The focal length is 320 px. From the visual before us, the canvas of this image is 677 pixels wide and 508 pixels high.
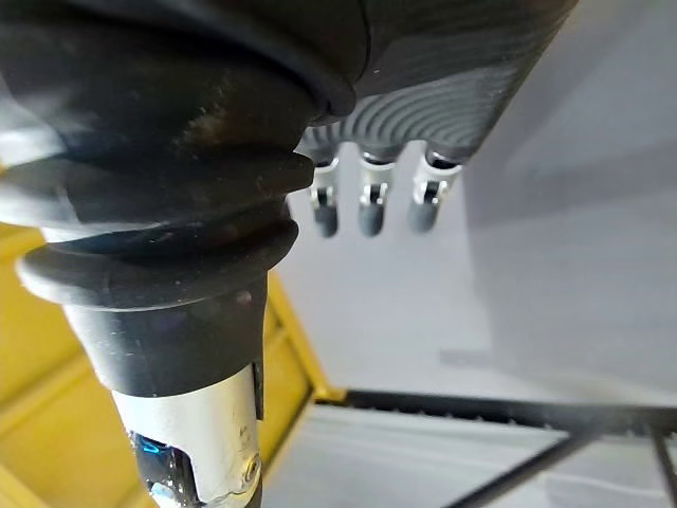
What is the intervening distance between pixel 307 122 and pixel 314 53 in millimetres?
15

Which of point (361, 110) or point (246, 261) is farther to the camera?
point (361, 110)

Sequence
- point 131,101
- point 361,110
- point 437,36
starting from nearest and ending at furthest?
point 131,101
point 437,36
point 361,110

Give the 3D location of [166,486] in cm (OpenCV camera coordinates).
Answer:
(-4.0, 5.4, 7.8)

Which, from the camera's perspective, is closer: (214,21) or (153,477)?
(214,21)

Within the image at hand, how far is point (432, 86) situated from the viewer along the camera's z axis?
8.3cm

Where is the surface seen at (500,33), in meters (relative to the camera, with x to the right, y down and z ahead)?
(0.035, -0.047, 0.065)

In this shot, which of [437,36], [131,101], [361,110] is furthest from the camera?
[361,110]

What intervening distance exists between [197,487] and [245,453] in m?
0.013

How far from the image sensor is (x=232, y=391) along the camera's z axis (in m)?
0.074

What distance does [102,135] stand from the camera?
48 millimetres

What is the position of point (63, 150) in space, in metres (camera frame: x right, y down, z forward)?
(-0.040, -0.018, 0.048)

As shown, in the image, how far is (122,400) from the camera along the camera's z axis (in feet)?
0.232

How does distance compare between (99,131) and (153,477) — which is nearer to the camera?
(99,131)

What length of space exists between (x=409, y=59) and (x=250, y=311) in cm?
6.6

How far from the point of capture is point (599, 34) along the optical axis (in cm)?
21.7

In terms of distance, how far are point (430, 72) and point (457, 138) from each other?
0.120 feet

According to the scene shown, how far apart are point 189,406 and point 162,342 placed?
0.018 metres

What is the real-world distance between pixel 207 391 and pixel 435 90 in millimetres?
93

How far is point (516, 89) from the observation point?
0.279 ft

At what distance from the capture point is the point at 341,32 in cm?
5.6

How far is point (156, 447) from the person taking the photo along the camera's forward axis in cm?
7.3

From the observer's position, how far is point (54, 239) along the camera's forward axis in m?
0.054
